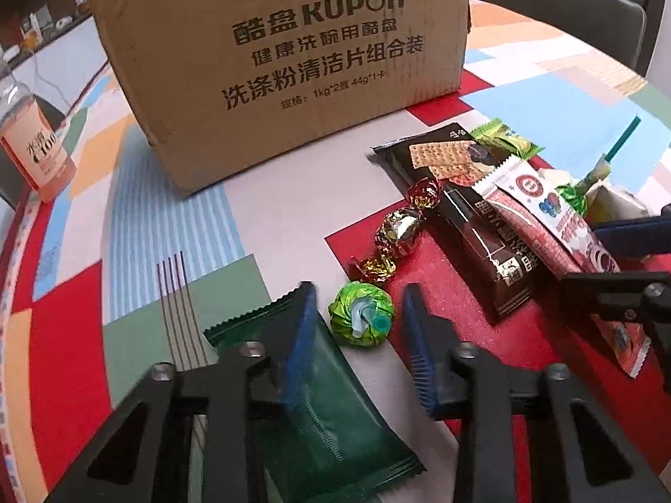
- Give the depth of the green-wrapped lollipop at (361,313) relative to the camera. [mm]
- Somewhere near 111 millimetres.
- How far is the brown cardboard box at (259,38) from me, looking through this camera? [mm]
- The camera is 139 millimetres from the brown cardboard box at (259,38).
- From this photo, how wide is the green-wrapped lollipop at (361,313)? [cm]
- Just about 2.4 centimetres.
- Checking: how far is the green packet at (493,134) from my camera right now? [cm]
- 18.5 centimetres from the camera.
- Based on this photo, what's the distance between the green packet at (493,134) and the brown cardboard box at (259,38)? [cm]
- Close to 15.2 centimetres.
